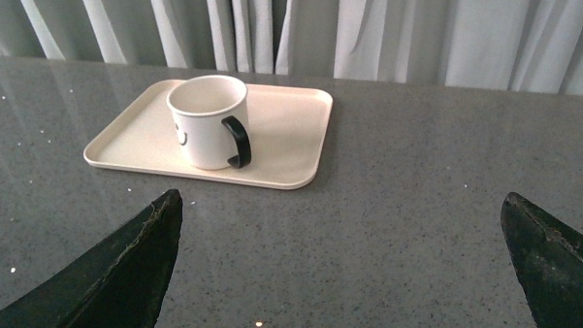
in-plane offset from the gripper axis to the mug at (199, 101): left by 6.1in / down by 6.6in
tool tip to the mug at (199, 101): 17.1in
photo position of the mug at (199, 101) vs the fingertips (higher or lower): higher
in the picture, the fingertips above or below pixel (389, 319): above
